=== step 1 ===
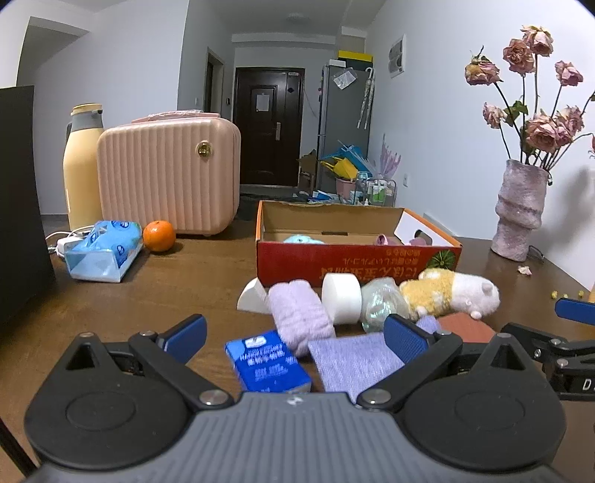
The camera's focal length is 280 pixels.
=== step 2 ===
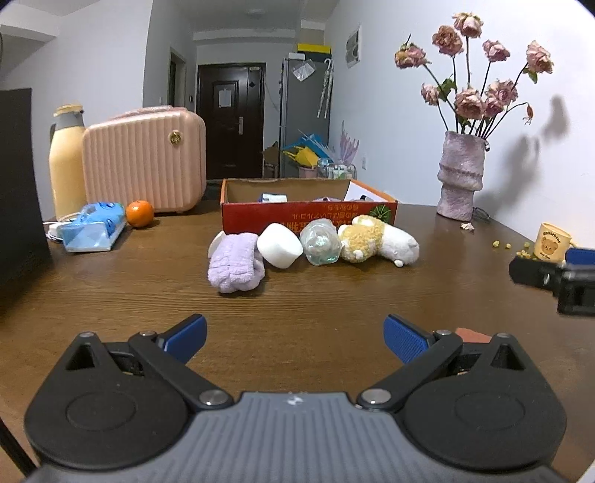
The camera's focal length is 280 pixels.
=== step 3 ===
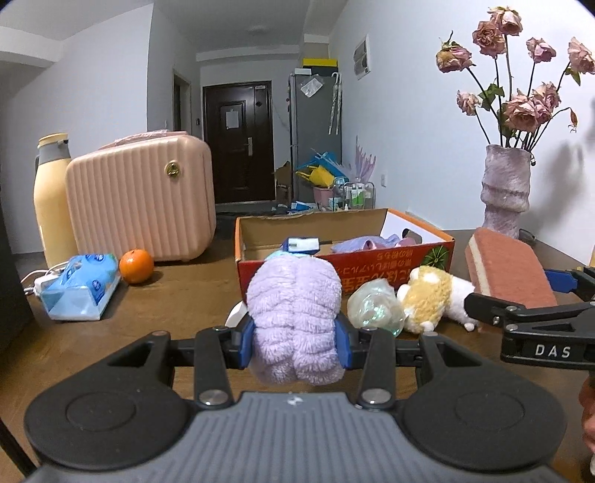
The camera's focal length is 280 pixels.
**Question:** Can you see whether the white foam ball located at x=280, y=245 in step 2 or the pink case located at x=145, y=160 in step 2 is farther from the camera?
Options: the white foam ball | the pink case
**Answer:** the pink case

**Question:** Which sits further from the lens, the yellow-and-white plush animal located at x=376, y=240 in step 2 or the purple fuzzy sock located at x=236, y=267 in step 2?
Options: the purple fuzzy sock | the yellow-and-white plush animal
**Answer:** the yellow-and-white plush animal

